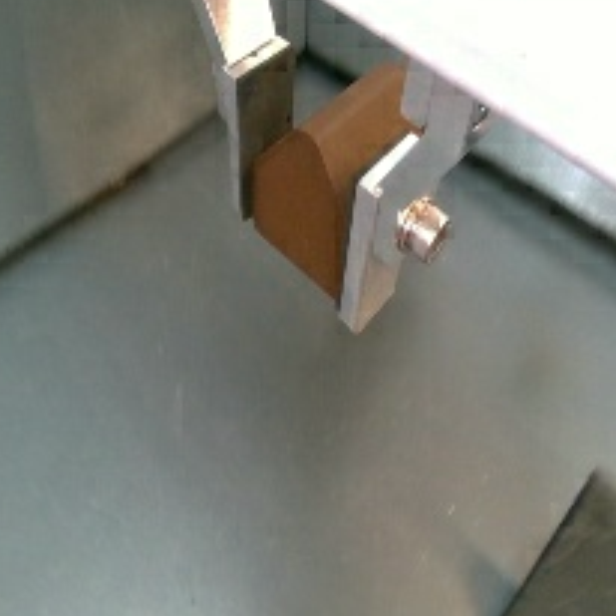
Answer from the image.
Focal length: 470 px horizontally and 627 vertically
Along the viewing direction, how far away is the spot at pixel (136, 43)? 22.5 centimeters
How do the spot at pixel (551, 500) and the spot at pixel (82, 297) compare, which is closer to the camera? the spot at pixel (551, 500)
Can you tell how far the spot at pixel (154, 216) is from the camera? 21.8 centimeters
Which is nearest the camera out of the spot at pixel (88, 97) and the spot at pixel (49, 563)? the spot at pixel (49, 563)
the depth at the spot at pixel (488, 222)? 23.5 centimeters
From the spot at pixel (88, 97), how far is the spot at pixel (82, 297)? 7.2 centimeters
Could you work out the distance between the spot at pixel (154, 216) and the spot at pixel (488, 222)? 16.1 centimeters
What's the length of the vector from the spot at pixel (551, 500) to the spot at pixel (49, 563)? 16.6 centimeters
